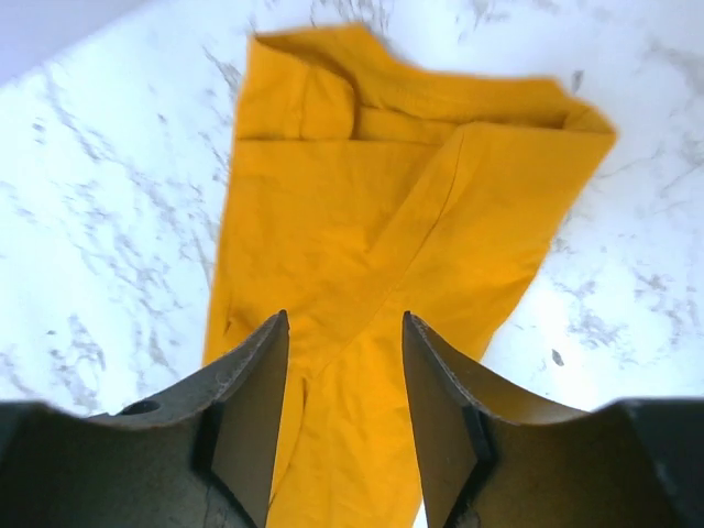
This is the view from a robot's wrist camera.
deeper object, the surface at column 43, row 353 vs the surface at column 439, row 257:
The surface at column 43, row 353.
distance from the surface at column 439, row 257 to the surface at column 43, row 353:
38.6cm.
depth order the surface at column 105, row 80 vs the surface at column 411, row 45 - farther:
The surface at column 105, row 80.
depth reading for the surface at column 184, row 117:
34.1cm.
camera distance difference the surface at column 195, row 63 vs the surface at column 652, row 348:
7.3cm.
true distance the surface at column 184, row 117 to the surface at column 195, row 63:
4.2cm.
